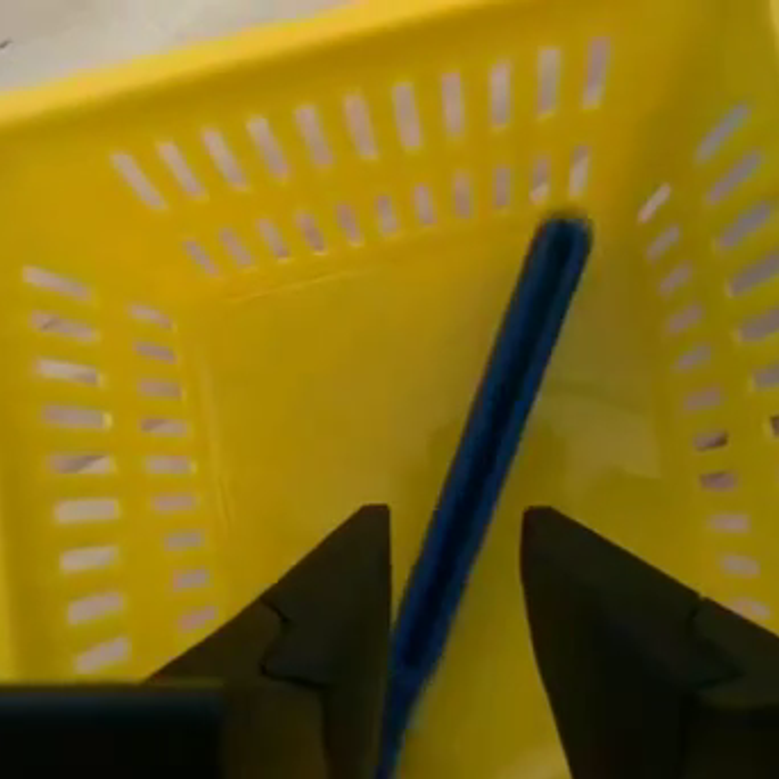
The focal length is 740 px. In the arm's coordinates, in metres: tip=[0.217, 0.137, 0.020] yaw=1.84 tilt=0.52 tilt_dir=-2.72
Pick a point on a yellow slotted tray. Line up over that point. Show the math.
Yellow slotted tray: at (92, 456)
Spot straight below the gripper: (462, 544)
Offset right in the picture ≈ -0.058 m
Offset up in the picture ≈ 0.014 m
Picture right, in the arm's axes = (cos(yaw), sin(yaw)) = (cos(1.84), sin(1.84)) = (-0.266, 0.964)
Picture up, in the arm's axes = (-sin(yaw), cos(yaw)) = (-0.964, -0.266)
Move = offset right × picture right + offset up × picture up = -0.058 × (-0.266, 0.964) + 0.014 × (-0.964, -0.266) = (0.002, -0.060) m
New position = tip + move = (0.217, 0.137) + (0.002, -0.060) = (0.219, 0.077) m
Distance to move = √(0.002² + (-0.060)²) = 0.060 m
Lined up to begin with (within 0.02 m)? 0.060 ≥ 0.02, so no
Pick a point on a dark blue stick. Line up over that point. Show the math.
Dark blue stick: at (484, 456)
Spot straight below the gripper: (462, 544)
Offset right in the picture ≈ 0.004 m
Offset up in the picture ≈ 0.015 m
Picture right, in the arm's axes = (cos(yaw), sin(yaw)) = (cos(1.84), sin(1.84)) = (-0.266, 0.964)
Picture up, in the arm's axes = (-sin(yaw), cos(yaw)) = (-0.964, -0.266)
Move = offset right × picture right + offset up × picture up = 0.004 × (-0.266, 0.964) + 0.015 × (-0.964, -0.266) = (-0.016, 0.000) m
New position = tip + move = (0.217, 0.137) + (-0.016, 0.000) = (0.201, 0.137) m
Distance to move = √((-0.016)² + 0.000²) = 0.016 m
Lined up to begin with (within 0.02 m)? 0.016 < 0.02, so yes
